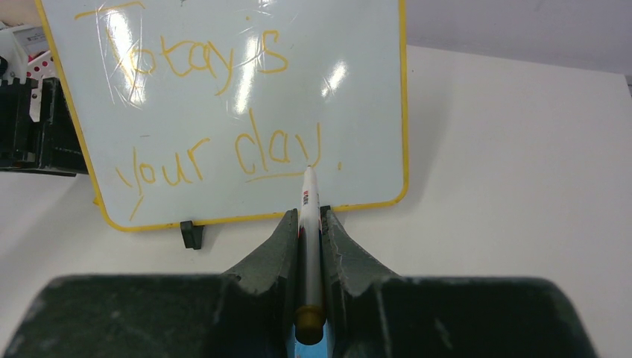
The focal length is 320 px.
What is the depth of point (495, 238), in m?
0.366
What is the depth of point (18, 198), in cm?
43.9
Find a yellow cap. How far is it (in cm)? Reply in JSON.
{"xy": [310, 313], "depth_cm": 9.0}
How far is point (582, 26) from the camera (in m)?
0.510
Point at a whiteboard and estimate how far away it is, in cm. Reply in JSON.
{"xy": [231, 92], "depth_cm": 32.9}
